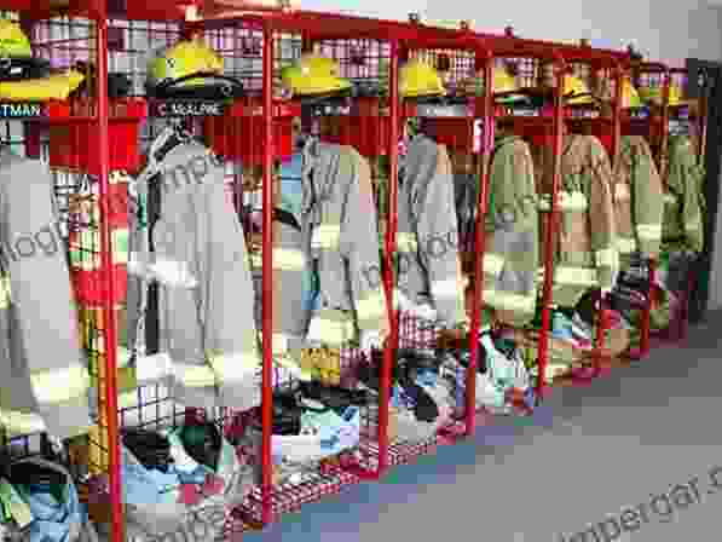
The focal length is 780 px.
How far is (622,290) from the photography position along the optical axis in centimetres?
584

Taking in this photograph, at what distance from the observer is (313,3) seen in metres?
3.73

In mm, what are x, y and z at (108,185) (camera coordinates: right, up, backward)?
(-805, 272, -2479)

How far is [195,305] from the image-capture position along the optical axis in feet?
9.38

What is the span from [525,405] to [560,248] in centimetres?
98

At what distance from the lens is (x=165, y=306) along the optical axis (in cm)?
286

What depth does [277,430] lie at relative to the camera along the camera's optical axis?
338 centimetres

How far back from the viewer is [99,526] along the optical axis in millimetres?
2910

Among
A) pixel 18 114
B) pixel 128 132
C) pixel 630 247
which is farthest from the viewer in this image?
pixel 630 247

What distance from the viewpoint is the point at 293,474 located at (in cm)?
350

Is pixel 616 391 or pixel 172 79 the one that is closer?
pixel 172 79

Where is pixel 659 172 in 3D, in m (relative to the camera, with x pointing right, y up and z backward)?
(2.15, 0.71, -5.61)

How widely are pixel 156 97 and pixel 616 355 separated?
3974 millimetres

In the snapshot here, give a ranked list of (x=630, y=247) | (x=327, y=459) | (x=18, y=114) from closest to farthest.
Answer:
1. (x=18, y=114)
2. (x=327, y=459)
3. (x=630, y=247)

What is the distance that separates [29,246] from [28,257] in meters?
0.03

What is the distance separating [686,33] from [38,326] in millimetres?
6110

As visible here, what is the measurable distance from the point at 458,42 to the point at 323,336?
1.54 m

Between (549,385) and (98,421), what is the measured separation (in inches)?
118

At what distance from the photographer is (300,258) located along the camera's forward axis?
10.7 ft

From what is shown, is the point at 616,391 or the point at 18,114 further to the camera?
the point at 616,391

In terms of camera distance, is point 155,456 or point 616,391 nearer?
point 155,456

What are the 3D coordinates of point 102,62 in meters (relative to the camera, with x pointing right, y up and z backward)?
(-0.79, 0.64, -2.38)

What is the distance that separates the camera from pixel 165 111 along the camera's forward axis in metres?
2.72
